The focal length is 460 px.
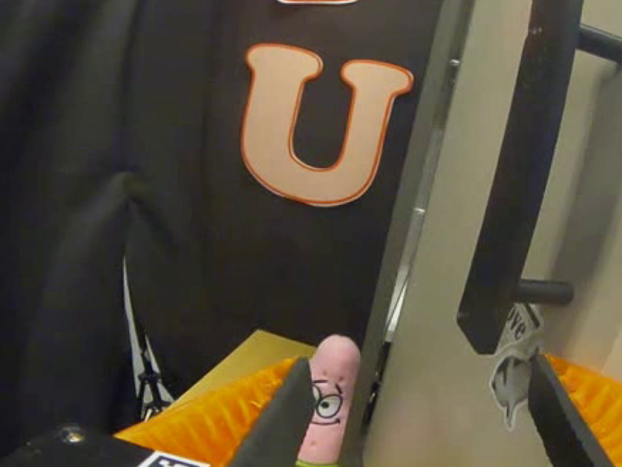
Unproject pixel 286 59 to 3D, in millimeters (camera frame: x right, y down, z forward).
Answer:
(-56, -357, 783)

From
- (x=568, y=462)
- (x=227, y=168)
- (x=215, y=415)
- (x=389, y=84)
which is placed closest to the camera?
(x=568, y=462)

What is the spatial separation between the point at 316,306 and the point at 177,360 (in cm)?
36.3

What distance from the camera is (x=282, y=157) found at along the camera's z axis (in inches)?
32.80

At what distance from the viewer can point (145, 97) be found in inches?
31.58

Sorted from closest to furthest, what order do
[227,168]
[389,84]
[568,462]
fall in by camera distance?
1. [568,462]
2. [389,84]
3. [227,168]

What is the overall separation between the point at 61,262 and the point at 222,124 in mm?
431

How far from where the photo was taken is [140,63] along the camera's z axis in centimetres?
78.2

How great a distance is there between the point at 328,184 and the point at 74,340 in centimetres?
61.7

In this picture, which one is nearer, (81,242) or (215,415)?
(215,415)

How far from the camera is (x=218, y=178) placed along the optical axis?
2.858 ft

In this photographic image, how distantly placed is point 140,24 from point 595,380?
3.035 ft

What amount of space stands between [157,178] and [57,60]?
317 millimetres

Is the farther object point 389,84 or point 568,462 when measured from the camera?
point 389,84

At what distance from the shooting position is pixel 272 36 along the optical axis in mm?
781

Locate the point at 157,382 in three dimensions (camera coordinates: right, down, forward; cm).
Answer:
(-37.4, 40.2, 97.9)

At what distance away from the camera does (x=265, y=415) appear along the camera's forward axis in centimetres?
12.0

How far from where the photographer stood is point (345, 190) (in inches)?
32.42

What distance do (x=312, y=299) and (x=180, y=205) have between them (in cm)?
32.9

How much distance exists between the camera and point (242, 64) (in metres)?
0.81

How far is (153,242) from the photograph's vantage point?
0.88 metres

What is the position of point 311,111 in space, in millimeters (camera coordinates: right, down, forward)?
(-5, -247, 799)

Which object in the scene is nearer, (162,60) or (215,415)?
(215,415)
